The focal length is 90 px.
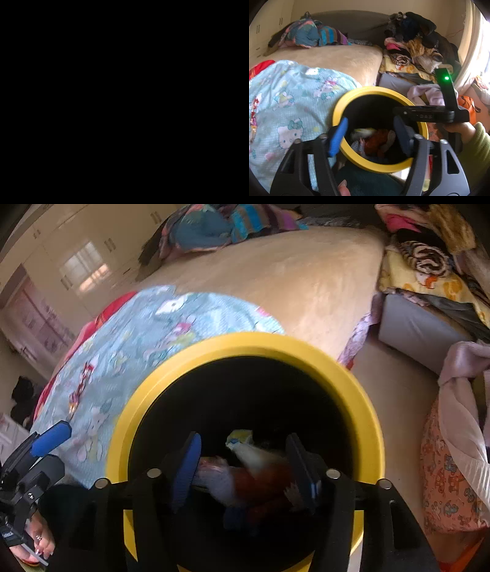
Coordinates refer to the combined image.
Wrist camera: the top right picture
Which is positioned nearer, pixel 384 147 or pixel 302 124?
pixel 302 124

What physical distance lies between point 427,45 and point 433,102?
0.538 meters

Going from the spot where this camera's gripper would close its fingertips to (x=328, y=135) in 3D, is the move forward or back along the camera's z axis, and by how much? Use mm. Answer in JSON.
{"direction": "back", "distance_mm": 50}

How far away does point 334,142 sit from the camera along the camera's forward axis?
7.6 cm

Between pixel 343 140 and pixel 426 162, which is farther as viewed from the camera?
pixel 343 140

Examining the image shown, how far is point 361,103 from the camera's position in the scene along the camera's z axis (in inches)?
11.88

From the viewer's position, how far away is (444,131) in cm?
13.9

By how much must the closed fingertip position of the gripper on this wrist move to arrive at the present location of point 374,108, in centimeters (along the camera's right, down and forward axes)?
(2.0, 0.9, 20.7)

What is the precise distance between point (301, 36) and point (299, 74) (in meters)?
0.713

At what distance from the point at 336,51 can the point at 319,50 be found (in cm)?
19.7

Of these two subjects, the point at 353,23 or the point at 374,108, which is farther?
the point at 353,23

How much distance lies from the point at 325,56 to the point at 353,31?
0.999 m

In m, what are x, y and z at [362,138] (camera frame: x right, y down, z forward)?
(-0.028, 0.161, 0.324)

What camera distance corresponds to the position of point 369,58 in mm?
695

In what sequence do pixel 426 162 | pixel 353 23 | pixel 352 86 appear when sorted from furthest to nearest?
pixel 353 23 > pixel 352 86 > pixel 426 162

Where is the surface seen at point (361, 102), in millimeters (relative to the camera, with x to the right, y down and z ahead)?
(-26, 20, 300)

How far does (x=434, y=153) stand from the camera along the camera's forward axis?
0.195 ft

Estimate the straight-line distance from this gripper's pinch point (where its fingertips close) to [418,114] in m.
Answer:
0.087

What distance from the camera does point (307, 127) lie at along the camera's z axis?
174 millimetres

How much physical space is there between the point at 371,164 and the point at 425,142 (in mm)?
119

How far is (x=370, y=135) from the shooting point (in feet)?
1.104

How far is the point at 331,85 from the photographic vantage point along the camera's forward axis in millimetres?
302

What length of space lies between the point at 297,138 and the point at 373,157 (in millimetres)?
270

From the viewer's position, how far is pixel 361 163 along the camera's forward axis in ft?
0.435

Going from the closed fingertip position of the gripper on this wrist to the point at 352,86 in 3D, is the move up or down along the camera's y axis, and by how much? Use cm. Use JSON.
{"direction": "up", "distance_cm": 7.4}

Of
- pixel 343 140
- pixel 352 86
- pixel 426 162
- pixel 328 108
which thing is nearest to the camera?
pixel 426 162

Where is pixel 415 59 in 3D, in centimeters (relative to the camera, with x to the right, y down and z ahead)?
(48.7, -39.0, 84.1)
